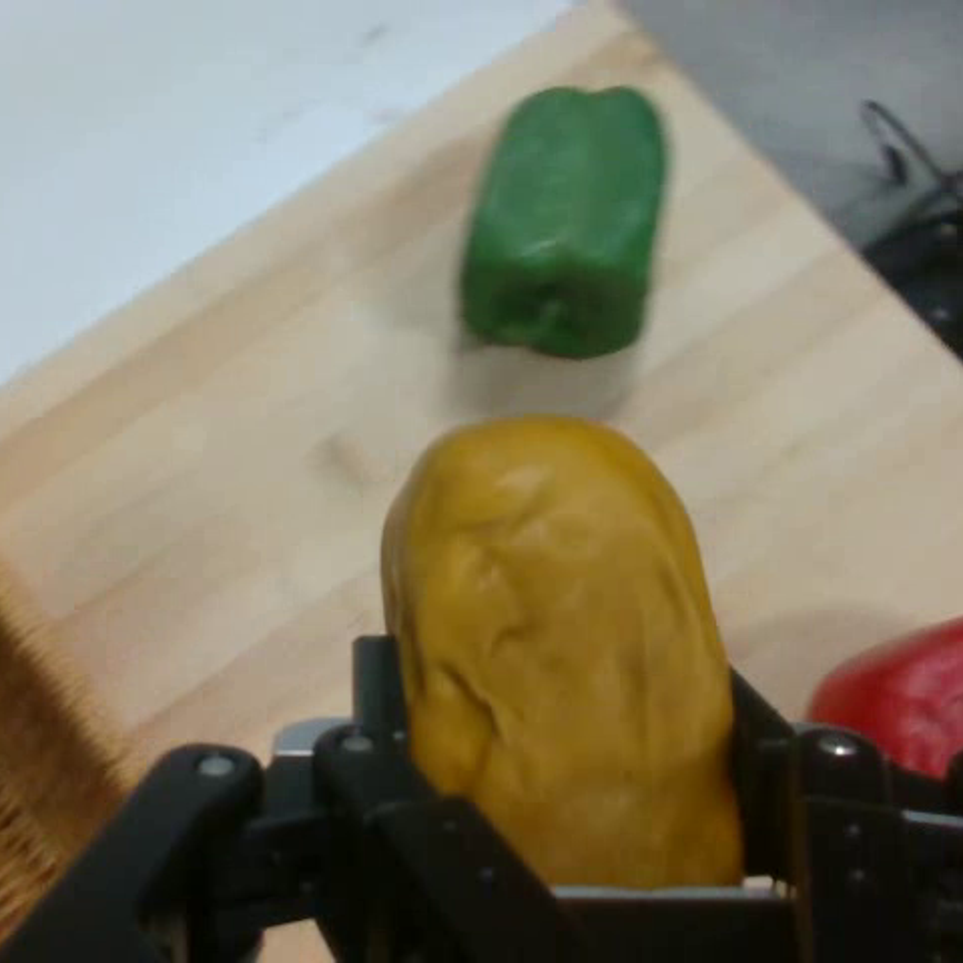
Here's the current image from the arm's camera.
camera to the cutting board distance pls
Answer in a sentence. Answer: It's 44.4 cm away.
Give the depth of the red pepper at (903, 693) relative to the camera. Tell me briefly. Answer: 33.3 cm from the camera.
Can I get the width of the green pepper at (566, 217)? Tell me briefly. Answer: Somewhere near 5.9 cm.
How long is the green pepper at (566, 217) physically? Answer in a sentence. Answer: It's about 8.7 cm long.
